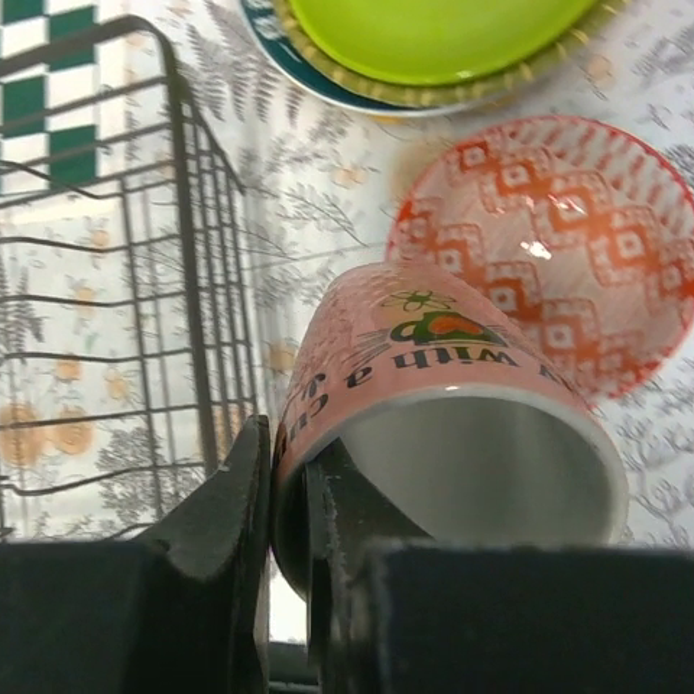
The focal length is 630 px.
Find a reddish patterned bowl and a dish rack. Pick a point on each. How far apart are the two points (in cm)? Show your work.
Reddish patterned bowl: at (550, 210), depth ~ 27.9 cm
Dish rack: at (51, 354), depth ~ 38.3 cm
Gap across the image ~ 27.2 cm
Depth gap = 38.3 - 27.9 = 10.4 cm
Total distance = sqrt(gap across the image**2 + depth gap**2) = sqrt(27.2**2 + 10.4**2) = 29.1 cm
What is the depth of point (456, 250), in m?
0.290
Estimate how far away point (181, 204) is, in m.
0.230
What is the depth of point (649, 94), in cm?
27.9
